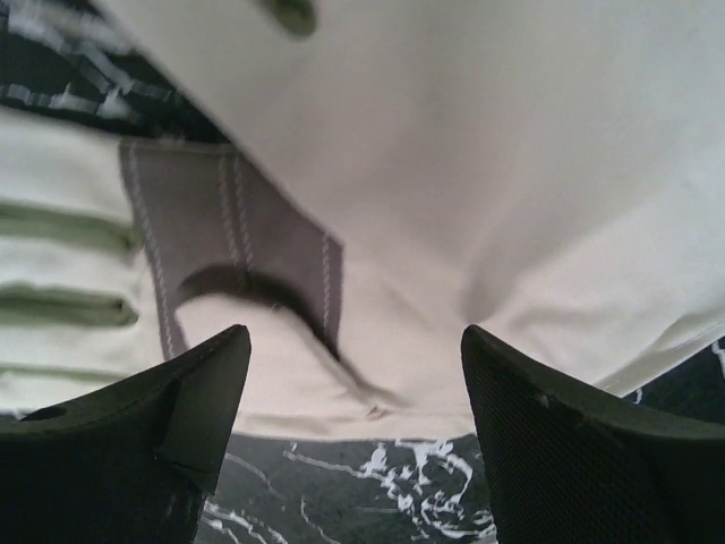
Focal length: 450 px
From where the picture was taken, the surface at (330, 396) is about 0.189 meters away.
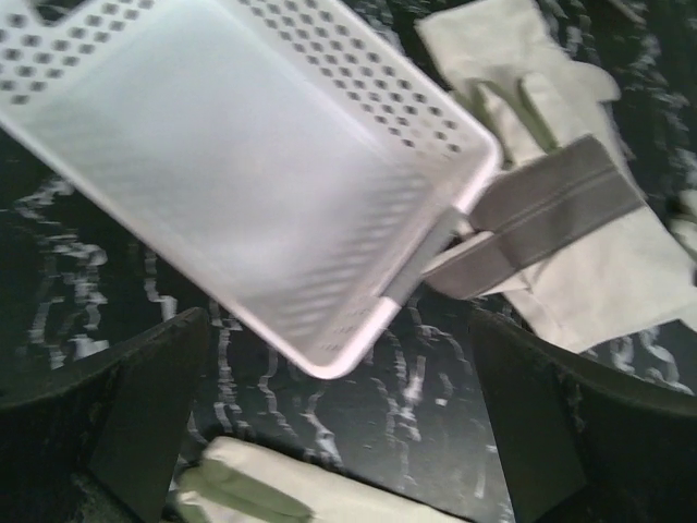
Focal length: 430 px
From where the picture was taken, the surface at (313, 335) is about 0.319 meters away.
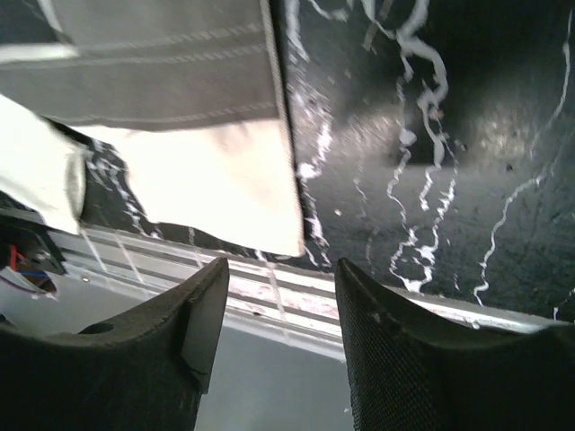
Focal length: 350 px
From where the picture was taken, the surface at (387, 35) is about 0.140 meters away.
